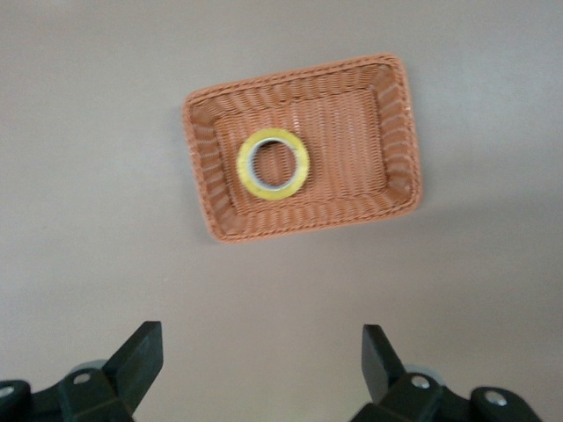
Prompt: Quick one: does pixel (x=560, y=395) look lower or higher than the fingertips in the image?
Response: lower

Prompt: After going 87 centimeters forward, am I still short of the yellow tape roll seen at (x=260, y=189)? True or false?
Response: false

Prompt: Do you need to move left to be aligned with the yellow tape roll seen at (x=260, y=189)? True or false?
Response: true

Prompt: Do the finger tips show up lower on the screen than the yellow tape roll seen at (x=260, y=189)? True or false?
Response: true

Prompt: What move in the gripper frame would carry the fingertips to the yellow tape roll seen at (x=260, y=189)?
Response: left by 2.8 centimeters, up by 6.9 centimeters, forward by 38.5 centimeters

